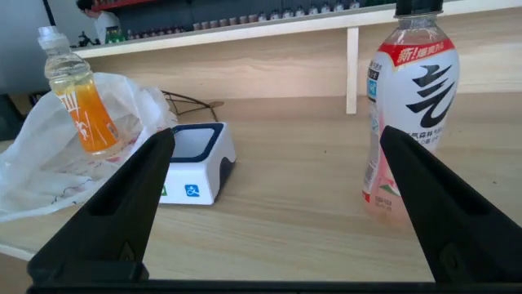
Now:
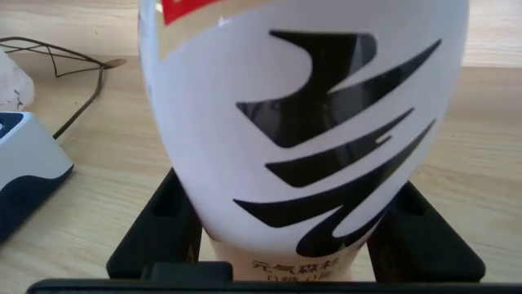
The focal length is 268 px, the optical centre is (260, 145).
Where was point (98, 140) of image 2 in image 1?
[241, 145]
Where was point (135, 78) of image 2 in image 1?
[241, 112]
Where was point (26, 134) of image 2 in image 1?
[226, 134]
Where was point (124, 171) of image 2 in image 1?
[272, 158]
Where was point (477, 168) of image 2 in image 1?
[496, 145]
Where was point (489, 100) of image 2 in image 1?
[499, 110]
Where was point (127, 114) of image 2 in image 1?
[251, 131]
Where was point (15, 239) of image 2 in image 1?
[226, 191]
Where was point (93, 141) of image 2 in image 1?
[237, 146]
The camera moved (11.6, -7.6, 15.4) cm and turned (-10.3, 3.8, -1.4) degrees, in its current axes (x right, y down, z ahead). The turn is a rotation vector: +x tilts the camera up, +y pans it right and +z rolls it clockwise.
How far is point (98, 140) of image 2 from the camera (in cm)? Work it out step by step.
In image 1: (241, 145)
Lens distortion: small
Corrected for the turn = (241, 145) rotated by (10.3, -3.8, 1.4) degrees = (223, 95)
Disparity in x = 223 - 98 = 125 px
Pixels from centre = 223 - 260 = -37 px
Depth = (focal length * move right - pixels from centre * move ahead) / disparity = (268 * 11.6 - (-37) * 15.4) / 125 = (3108.8 - (-569.8)) / 125 = 3678.6 / 125 = 29.4 cm
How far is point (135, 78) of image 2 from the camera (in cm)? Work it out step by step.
In image 1: (241, 112)
Lens distortion: small
Corrected for the turn = (241, 112) rotated by (10.3, -3.8, 1.4) degrees = (223, 60)
Disparity in x = 223 - 135 = 88 px
Pixels from centre = 223 - 260 = -37 px
Depth = (focal length * move right - pixels from centre * move ahead) / disparity = (268 * 11.6 - (-37) * 15.4) / 88 = (3108.8 - (-569.8)) / 88 = 3678.6 / 88 = 41.8 cm
